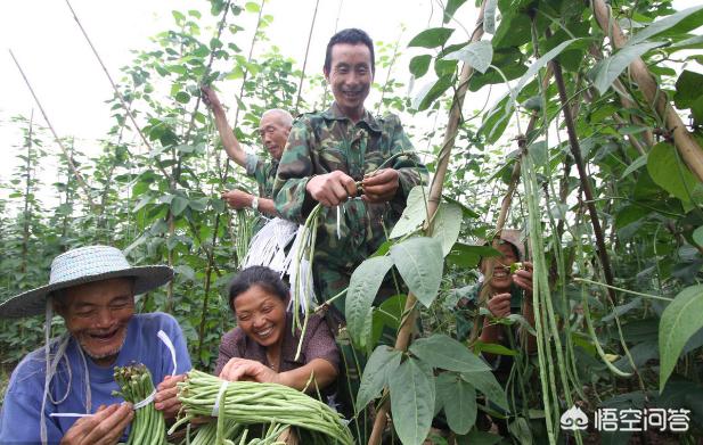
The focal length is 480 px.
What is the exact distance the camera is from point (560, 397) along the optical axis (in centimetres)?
127

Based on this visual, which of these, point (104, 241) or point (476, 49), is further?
point (104, 241)

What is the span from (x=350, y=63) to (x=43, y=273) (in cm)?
297

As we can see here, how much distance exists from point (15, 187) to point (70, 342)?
2.88 m

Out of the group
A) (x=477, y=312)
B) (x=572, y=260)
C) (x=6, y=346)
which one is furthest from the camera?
(x=6, y=346)

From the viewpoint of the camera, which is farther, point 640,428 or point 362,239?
point 362,239

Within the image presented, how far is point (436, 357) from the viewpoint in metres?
0.73

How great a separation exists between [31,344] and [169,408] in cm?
302

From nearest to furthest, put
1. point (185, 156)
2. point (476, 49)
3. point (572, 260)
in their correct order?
point (476, 49) → point (572, 260) → point (185, 156)

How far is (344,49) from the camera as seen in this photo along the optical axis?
1.44 m

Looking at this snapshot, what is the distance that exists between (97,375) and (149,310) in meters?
0.97

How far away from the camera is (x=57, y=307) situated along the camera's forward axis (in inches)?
50.8

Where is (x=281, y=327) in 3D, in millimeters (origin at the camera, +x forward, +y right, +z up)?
(1368, -200, -301)

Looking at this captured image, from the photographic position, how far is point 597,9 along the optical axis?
72 cm

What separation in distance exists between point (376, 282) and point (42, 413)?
94 cm

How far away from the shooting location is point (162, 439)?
1.03 metres

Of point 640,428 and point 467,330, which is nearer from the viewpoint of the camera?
point 640,428

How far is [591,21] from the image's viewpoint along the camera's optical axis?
0.93 m

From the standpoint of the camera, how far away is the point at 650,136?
0.97 metres

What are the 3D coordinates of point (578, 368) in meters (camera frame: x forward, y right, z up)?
(1.14, 0.54, -0.35)

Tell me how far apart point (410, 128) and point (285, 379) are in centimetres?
330

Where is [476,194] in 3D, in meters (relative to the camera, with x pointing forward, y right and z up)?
(2.92, 0.77, 0.17)

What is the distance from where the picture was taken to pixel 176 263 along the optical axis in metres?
2.27
